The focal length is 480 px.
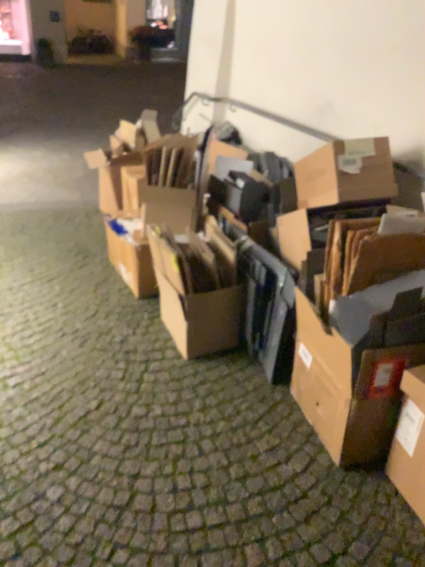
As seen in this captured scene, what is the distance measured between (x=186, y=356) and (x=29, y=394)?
2.22 feet

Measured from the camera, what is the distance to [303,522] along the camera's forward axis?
1.48 meters

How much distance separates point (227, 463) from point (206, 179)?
1.60 meters

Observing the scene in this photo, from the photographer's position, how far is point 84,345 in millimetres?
2260

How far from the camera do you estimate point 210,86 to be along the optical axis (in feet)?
12.5

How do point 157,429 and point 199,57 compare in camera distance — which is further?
point 199,57

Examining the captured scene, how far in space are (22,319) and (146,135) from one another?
5.85 feet

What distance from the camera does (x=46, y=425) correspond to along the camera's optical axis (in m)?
1.78

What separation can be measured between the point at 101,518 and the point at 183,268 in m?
0.98

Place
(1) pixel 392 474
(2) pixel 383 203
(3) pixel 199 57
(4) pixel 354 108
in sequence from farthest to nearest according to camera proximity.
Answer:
(3) pixel 199 57
(4) pixel 354 108
(2) pixel 383 203
(1) pixel 392 474

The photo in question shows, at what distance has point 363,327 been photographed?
1.40 metres

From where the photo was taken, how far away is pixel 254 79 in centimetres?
326

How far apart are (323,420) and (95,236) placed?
228 cm

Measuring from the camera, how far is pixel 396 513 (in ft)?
4.97

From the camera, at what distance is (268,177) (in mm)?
2412

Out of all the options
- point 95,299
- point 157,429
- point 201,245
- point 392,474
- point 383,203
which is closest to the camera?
point 392,474

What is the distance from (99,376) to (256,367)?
698 millimetres

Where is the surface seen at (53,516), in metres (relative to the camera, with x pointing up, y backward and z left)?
(-0.73, -1.45, 0.48)

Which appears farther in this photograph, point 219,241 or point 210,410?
point 219,241

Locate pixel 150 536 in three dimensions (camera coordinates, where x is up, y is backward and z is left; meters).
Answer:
(-0.76, -1.41, 0.18)

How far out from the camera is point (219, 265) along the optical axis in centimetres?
210

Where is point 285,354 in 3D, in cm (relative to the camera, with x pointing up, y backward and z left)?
(-35, -219, -34)

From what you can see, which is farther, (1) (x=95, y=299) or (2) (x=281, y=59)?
(2) (x=281, y=59)
